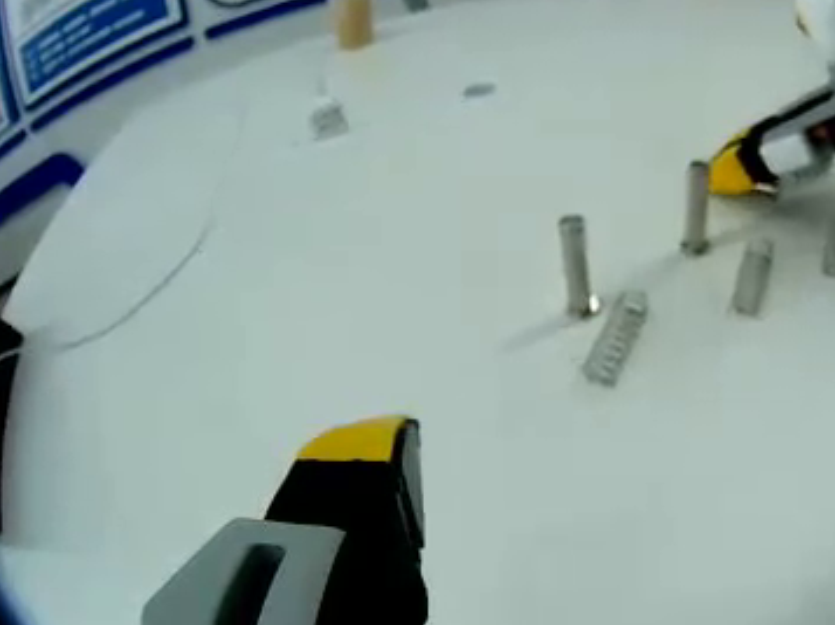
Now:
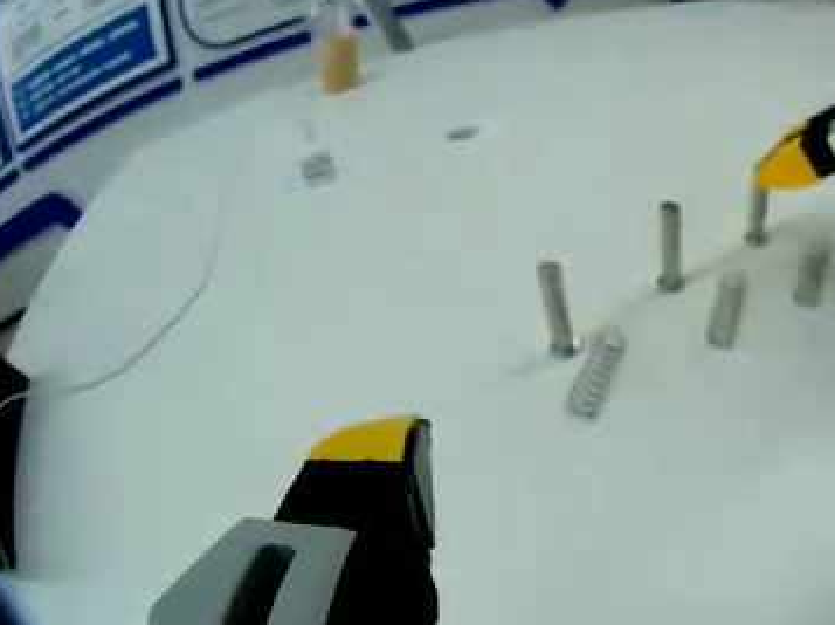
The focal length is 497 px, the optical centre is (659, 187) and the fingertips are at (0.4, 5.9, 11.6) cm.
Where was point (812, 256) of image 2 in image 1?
out of view
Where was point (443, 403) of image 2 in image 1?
[447, 374]
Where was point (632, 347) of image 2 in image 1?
[654, 312]
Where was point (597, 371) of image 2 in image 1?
[617, 335]
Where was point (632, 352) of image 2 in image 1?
[654, 317]
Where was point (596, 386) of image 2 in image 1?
[615, 351]
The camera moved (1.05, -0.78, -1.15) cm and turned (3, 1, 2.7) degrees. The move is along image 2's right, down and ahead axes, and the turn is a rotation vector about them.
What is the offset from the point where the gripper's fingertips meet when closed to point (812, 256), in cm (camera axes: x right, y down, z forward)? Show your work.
In image 1: out of view, so can't triangulate
Depth by eye ~ 31.7 cm
Right of the camera ~ 10.2 cm
Down from the camera ~ 4.5 cm
From the fingertips = (right, down, depth) - fingertips = (10.2, 4.5, 31.7) - (0.4, 5.9, 11.6) = (9.8, -1.4, 20.1) cm
Would closing now pinch that exact spot? no
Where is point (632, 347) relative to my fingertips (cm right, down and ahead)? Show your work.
In image 1: (654, 312)
Lens distortion: small
Without the rotation = (654, 312) rotated by (-3, -1, -2.7) degrees = (652, 340)
Disparity in x = 652 - 632 = 20 px
Pixels from centre = 652 - 659 = -7 px
Depth = (focal length * move right - pixels from centre * move ahead) / disparity = (497 * 1.05 - (-7) * (-1.15)) / 20 = (521.85 - 8.05) / 20 = 513.8 / 20 = 25.7 cm
Right of the camera ~ -1.4 cm
Down from the camera ~ 8.6 cm
From the fingertips = (right, down, depth) - fingertips = (-1.4, 8.6, 25.7) - (0.4, 5.9, 11.6) = (-1.8, 2.7, 14.1) cm
Would closing now pinch that exact spot? no
